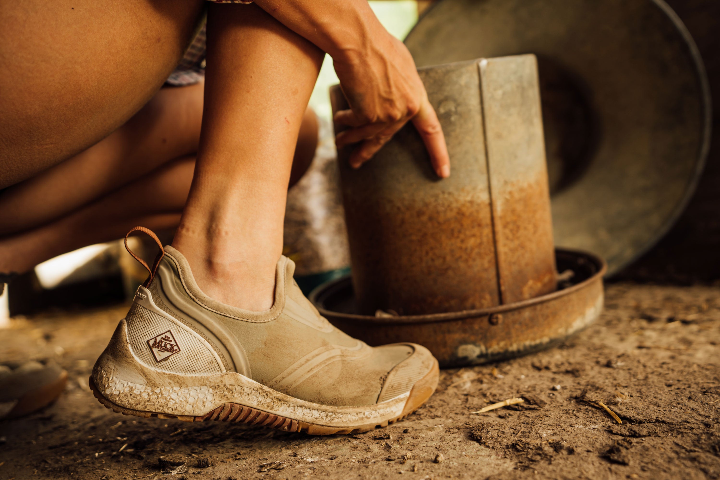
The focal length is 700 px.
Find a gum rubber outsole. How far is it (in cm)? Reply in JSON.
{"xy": [281, 421], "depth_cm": 54.7}
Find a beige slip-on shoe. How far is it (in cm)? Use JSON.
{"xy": [253, 361], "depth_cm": 53.9}
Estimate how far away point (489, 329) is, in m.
0.694
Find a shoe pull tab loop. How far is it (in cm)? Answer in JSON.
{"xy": [142, 261], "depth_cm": 54.4}
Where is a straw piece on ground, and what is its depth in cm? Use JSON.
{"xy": [500, 405], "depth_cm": 60.6}
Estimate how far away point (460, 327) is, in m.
0.691
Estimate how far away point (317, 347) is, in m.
0.564
